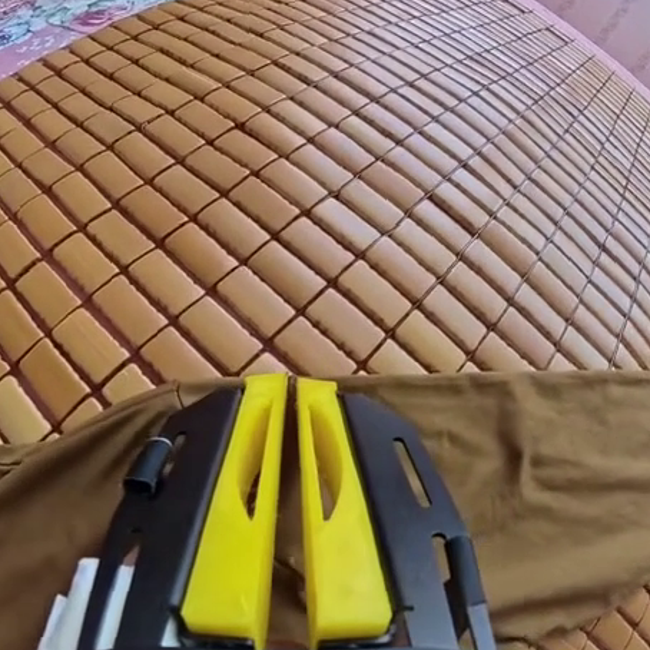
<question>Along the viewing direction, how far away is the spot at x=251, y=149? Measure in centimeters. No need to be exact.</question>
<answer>Around 26 centimeters</answer>
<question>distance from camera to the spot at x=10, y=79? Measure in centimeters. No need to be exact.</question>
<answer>Around 26 centimeters</answer>
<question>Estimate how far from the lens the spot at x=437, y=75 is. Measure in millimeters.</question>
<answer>Around 353 millimeters</answer>
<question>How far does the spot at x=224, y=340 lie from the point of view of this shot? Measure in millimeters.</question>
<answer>Around 206 millimeters</answer>
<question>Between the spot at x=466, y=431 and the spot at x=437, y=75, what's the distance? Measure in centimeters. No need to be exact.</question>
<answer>Around 34 centimeters</answer>
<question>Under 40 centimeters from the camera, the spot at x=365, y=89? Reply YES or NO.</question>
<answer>YES</answer>
